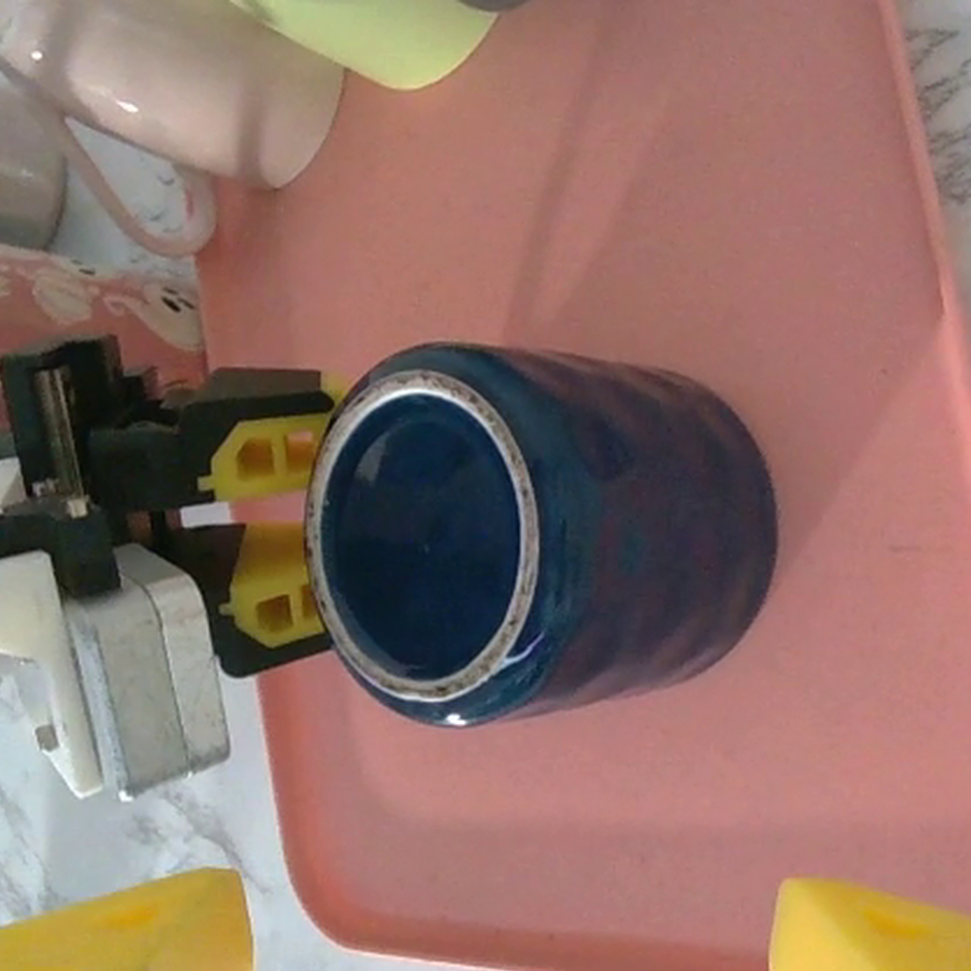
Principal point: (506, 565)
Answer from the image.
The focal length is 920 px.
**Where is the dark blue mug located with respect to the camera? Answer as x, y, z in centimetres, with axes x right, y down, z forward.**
[0.6, -0.7, 17.2]

